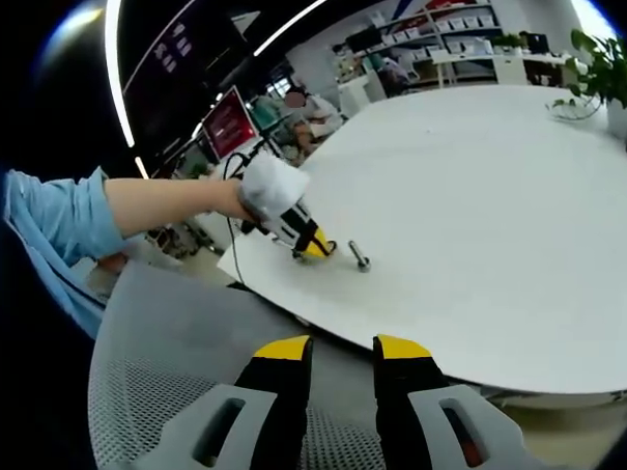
### Say how far the spot at x=471, y=300 is from the spot at x=196, y=251.
[A] 156.1 in [B] 103.9 in [C] 69.2 in
[A] 156.1 in

### Measure the spot at x=431, y=86 to the spot at x=464, y=170, straight line.
[A] 43.1 in [B] 21.3 in [C] 177.0 in [D] 87.4 in
[C] 177.0 in

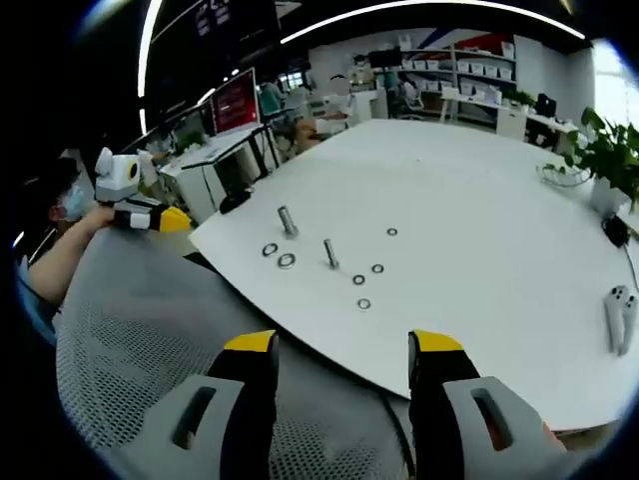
### Say how far the spot at x=281, y=298 is from the spot at x=358, y=267.
[A] 5.4 in [B] 8.2 in
[A] 5.4 in

### Measure the spot at x=429, y=191 to the spot at x=247, y=271, straight line.
[A] 17.5 in [B] 28.6 in
[A] 17.5 in

